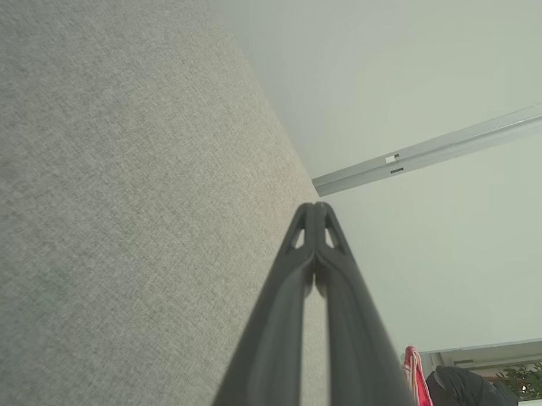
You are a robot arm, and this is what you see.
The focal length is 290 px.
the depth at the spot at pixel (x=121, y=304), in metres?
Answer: 0.159 metres
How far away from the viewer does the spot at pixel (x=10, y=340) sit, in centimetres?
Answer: 12.1 centimetres
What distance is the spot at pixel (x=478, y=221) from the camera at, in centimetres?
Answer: 76.9 centimetres
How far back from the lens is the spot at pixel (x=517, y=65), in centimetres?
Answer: 52.4 centimetres
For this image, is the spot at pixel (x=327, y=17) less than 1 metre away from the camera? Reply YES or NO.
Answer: YES
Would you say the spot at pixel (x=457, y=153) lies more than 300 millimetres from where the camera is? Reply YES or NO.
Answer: YES
